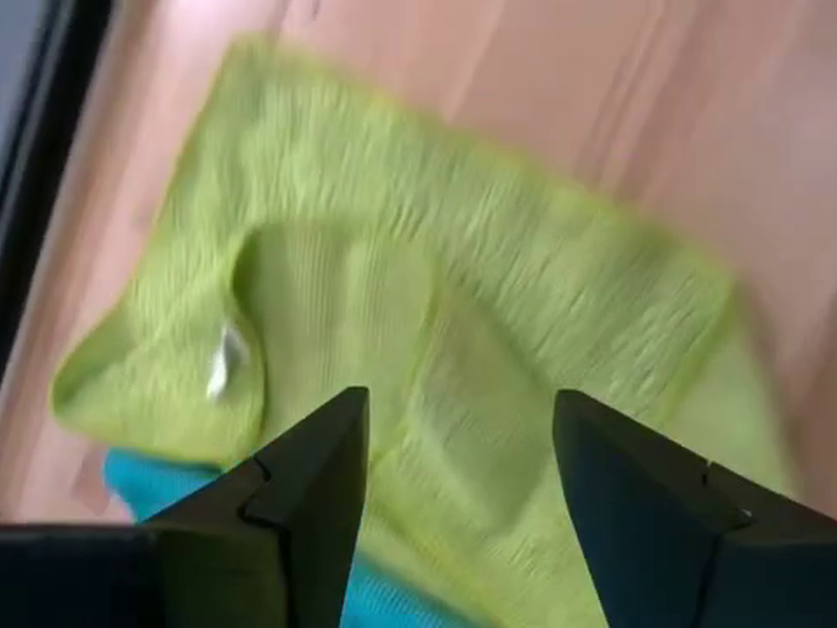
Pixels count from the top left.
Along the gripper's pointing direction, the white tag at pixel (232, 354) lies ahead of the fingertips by 5.2 in.
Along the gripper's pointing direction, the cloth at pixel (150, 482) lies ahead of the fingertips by 5.0 in.
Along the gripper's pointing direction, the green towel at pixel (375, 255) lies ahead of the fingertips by 4.8 in.
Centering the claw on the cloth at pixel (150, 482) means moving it 5.5 in left and 4.3 in down.
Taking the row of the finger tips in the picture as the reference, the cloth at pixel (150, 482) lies below it.
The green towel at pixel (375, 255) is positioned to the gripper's left.
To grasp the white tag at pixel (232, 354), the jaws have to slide left.
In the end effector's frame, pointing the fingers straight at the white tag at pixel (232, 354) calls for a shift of 3.7 in left and 1.7 in down.
